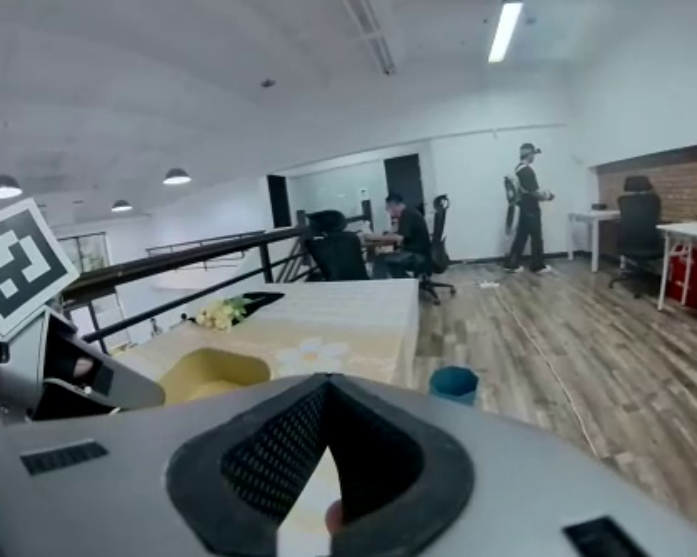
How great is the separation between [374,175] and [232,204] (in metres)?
3.48

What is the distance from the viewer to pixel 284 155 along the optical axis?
448.4 cm

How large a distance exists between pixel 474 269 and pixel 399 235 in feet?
5.94

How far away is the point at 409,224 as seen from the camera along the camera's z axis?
2.65 metres

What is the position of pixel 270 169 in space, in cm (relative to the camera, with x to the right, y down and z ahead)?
(-155.9, -219.8, 463.3)

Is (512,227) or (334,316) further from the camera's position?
(512,227)

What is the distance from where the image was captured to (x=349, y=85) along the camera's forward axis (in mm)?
3726

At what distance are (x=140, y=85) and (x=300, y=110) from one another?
281.8 cm

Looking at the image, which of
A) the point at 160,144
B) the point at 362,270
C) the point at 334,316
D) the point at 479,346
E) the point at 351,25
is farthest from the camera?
the point at 160,144

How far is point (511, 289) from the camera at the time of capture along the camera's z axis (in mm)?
2736

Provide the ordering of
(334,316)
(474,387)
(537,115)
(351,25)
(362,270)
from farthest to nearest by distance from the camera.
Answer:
1. (537,115)
2. (351,25)
3. (362,270)
4. (474,387)
5. (334,316)

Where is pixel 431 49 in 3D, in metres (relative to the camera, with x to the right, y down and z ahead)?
(1.345, -3.474, 2.888)

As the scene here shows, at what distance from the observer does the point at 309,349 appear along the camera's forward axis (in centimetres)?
62.7

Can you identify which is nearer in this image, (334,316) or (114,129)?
(334,316)

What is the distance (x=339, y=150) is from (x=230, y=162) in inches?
99.55

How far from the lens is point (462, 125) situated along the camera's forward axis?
3.43 meters

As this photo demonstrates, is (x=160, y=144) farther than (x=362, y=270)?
Yes

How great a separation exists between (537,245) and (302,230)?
3305 millimetres

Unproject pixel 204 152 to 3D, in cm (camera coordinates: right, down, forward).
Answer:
(-339.1, -292.6, 492.5)

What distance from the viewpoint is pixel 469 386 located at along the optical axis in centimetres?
114.8

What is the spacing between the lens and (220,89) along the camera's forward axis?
126.93 inches

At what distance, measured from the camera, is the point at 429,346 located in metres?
1.96

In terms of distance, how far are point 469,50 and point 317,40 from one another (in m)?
2.37
